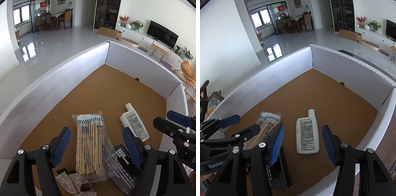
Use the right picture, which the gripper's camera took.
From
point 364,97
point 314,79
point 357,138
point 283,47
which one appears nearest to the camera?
point 357,138

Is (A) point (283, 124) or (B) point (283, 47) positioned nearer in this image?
(A) point (283, 124)

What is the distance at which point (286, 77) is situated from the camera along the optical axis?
301 millimetres

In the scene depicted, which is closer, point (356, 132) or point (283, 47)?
point (356, 132)

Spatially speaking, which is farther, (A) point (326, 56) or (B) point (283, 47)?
(B) point (283, 47)

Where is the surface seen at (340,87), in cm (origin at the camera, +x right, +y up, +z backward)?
(12.5, 3.2, -25.4)

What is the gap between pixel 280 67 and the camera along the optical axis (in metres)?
0.26

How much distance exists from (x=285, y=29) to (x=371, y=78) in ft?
16.44

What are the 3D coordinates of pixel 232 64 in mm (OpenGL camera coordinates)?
(-1216, 637, -1319)

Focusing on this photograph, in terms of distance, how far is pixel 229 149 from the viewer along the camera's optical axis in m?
0.06

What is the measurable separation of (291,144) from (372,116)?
21.0cm

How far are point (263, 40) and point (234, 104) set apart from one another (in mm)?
4973

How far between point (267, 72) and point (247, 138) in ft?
0.63

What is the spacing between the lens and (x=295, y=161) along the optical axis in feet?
0.53

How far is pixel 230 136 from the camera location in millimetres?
230

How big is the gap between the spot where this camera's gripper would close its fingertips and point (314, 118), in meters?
0.08

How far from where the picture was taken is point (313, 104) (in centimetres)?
24.0

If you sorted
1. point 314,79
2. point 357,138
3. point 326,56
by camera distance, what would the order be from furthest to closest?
point 314,79
point 326,56
point 357,138

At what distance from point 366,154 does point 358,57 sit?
46.8 cm

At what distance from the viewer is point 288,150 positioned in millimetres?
178

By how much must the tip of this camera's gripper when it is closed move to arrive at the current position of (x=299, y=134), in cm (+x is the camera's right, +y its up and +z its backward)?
(-0.4, -3.1, -5.7)

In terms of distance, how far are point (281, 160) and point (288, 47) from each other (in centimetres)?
250.4

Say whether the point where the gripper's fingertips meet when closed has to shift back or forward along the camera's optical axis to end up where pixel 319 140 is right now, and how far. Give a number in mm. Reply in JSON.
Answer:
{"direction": "forward", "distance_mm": 52}

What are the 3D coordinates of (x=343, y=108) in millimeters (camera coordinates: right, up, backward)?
(115, -25, -211)

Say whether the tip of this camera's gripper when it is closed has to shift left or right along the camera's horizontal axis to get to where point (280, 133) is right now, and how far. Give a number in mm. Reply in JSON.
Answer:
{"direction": "left", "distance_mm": 27}

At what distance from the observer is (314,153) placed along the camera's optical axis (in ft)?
0.54

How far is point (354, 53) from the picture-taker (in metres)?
1.44
